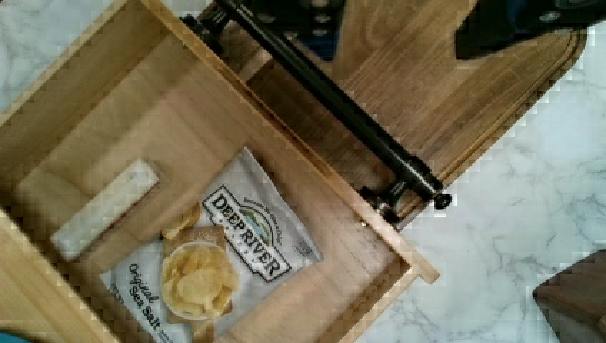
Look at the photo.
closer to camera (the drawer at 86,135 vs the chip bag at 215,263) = chip bag
